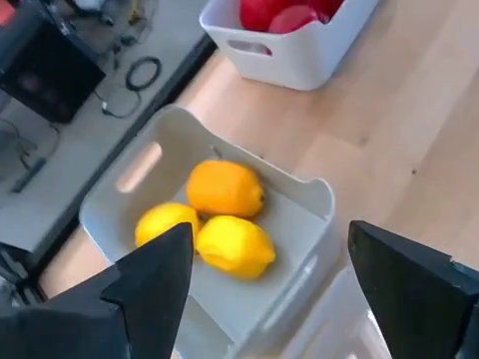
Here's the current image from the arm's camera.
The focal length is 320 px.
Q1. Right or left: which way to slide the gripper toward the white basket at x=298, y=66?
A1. Right.

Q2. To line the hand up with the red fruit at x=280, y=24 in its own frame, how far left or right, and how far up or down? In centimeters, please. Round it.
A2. Right: 3 centimeters; up: 9 centimeters.

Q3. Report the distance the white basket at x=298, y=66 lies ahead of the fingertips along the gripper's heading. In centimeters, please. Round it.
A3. Approximately 23 centimeters.

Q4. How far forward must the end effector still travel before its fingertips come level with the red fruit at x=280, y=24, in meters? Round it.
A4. Approximately 0.25 meters.

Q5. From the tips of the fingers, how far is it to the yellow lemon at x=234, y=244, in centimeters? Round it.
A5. Approximately 15 centimeters.

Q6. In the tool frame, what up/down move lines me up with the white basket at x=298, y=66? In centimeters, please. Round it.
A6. Up: 5 centimeters.

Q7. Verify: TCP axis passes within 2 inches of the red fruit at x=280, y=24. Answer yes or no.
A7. No.

